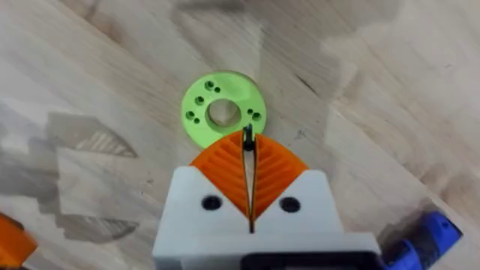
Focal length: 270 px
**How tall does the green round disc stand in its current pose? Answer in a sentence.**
I'd say 0.019m.

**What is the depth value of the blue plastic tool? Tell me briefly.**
Somewhere near 0.315m.

